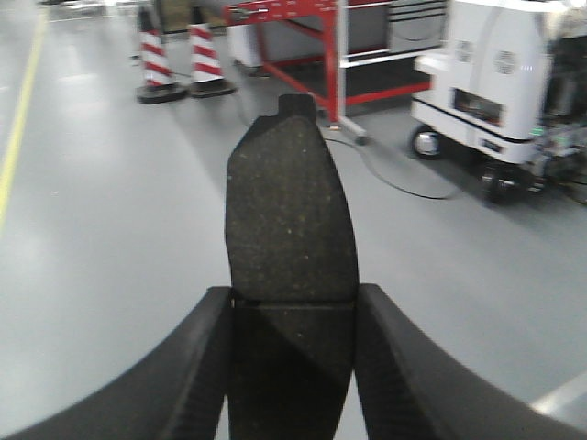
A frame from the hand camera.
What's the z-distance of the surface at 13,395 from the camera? approximately 129cm
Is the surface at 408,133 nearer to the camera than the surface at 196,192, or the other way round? the surface at 196,192
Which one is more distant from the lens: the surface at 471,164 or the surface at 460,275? the surface at 471,164
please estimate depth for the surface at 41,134 approximately 295cm
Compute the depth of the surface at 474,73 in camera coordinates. approximately 193cm
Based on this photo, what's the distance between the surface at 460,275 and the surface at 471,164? approximately 76cm
